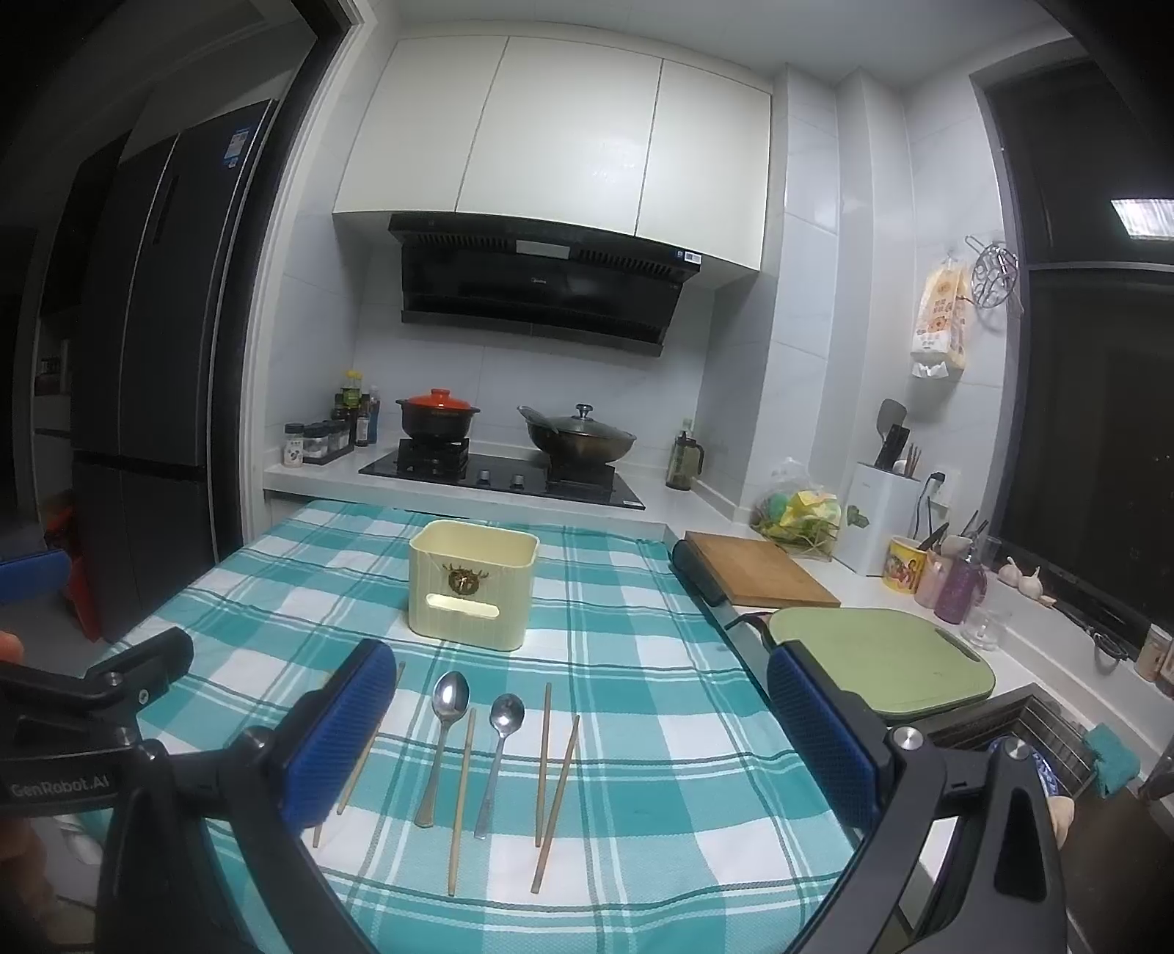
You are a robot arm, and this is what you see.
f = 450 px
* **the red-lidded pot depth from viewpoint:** 1172 mm
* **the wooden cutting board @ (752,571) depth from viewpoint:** 766 mm
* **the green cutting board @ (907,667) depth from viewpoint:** 480 mm
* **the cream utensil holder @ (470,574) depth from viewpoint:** 531 mm
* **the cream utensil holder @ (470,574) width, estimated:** 158 mm
